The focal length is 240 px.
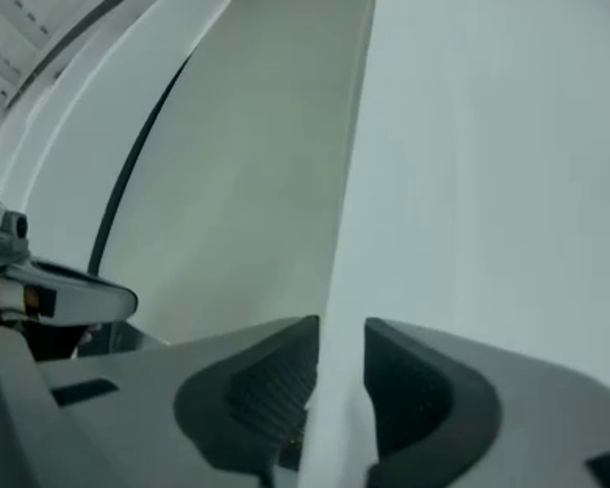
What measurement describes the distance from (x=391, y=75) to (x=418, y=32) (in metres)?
0.103

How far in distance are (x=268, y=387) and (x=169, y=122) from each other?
81.4cm

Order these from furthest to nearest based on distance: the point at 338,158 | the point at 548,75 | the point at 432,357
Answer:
the point at 338,158, the point at 548,75, the point at 432,357

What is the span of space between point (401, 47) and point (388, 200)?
7.90 inches

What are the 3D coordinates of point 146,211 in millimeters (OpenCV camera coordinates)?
(-437, -74, 598)

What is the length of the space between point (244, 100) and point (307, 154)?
276mm

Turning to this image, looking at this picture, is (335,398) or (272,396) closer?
(272,396)

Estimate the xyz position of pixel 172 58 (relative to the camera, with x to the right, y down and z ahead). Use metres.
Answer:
(-0.521, -0.651, 0.669)

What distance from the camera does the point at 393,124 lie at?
0.182 metres

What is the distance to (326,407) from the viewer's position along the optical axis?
0.156 metres

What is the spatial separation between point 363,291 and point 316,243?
289 millimetres

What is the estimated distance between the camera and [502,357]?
0.192 ft

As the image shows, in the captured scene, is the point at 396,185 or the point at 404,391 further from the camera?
the point at 396,185

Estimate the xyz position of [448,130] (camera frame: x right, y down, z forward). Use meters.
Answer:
(0.126, -0.099, 0.168)

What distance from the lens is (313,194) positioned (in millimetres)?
470

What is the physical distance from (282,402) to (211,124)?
0.681 meters

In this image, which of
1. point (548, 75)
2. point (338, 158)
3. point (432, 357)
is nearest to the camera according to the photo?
point (432, 357)

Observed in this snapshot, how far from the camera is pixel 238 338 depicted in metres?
0.088

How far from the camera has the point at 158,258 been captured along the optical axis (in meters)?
0.560

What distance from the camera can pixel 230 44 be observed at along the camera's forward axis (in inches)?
25.98

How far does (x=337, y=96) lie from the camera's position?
0.501m

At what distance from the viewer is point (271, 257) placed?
0.473 m

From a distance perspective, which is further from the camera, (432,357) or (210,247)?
(210,247)
